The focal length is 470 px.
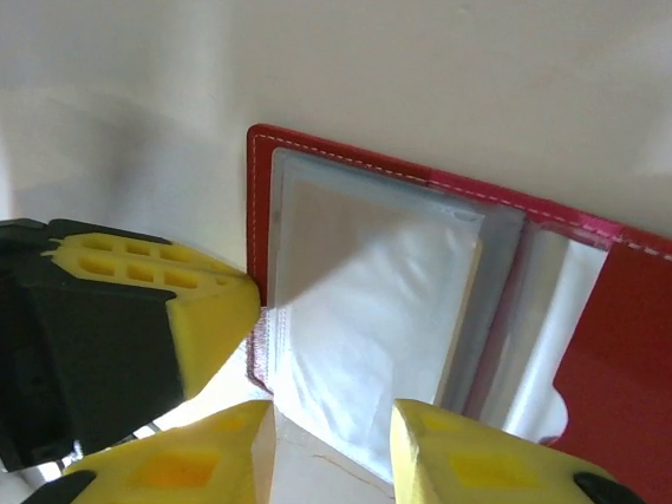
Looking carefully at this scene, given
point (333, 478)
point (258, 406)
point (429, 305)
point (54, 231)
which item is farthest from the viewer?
point (333, 478)

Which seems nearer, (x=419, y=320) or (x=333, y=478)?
(x=419, y=320)

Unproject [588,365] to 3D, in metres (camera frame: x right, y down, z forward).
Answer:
(0.057, 0.025, 0.104)

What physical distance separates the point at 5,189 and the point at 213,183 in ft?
0.67

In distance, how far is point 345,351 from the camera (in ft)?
0.46

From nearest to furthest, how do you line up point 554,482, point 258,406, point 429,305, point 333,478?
1. point 554,482
2. point 258,406
3. point 429,305
4. point 333,478

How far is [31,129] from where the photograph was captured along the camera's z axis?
0.24m

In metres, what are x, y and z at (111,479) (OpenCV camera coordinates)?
(-0.030, 0.030, 0.061)

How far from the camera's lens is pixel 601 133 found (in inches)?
3.66

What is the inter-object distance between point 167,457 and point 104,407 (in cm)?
7.3

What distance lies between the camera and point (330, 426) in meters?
0.16

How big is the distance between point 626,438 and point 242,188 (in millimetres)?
129

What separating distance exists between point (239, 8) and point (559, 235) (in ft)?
0.35

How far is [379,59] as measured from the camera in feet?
0.38

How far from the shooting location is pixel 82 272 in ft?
0.42

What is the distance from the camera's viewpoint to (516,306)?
11.1 centimetres

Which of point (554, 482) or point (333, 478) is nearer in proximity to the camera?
point (554, 482)

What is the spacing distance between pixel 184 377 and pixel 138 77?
112mm

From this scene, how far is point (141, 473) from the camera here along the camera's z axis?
65 millimetres

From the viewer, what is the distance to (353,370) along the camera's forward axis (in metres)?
0.14

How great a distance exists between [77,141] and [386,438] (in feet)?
0.62

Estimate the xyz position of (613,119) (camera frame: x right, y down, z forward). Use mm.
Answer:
(54, -26, 91)
